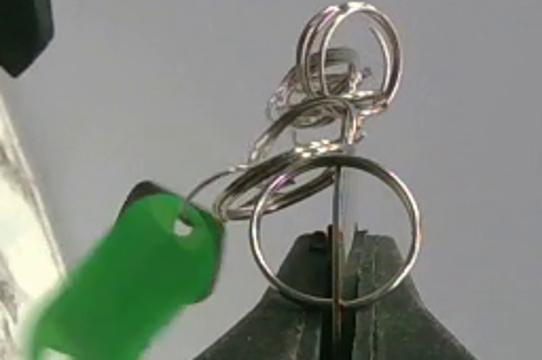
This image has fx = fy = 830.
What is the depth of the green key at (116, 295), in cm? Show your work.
Real size ≈ 1.9 cm
Edge pixels: (81, 265), (158, 331)
Apparent size = √((158 − 81)² + (331 − 265)²) = 101 px
Distance from the camera = focal length × real size ÷ apparent size = 830 × 1.9 ÷ 101 = 15.6 cm
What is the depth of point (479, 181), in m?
0.661
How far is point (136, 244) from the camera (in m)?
0.156
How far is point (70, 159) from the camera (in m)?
0.822
